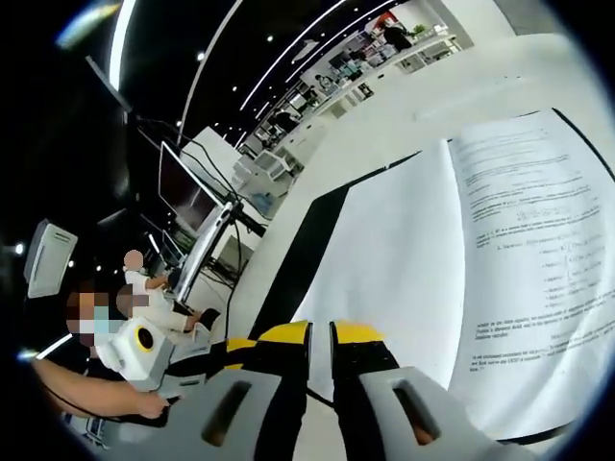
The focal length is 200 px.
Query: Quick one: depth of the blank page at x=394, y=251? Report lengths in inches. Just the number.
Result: 7.2
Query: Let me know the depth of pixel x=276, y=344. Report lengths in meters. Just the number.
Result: 0.078
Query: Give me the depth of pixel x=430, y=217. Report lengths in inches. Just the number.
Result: 6.5
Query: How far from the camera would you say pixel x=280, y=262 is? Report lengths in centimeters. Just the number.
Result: 37.2
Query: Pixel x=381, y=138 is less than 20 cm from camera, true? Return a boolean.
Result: False
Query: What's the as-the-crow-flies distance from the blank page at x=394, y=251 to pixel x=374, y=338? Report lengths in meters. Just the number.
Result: 0.113
